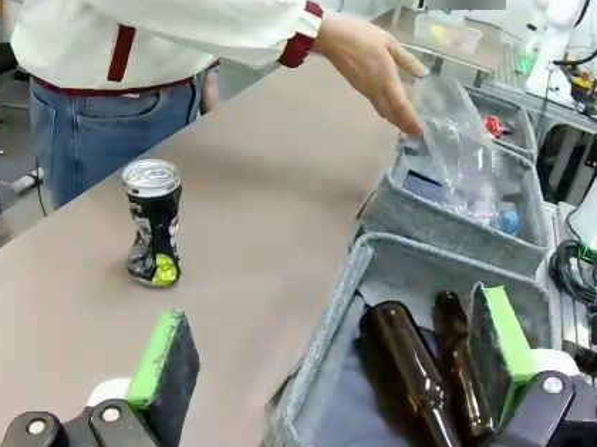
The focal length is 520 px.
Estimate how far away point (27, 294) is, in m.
0.50
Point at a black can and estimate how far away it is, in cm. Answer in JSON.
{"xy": [154, 222], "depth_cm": 48.9}
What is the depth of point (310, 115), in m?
0.96
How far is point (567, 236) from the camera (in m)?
0.95
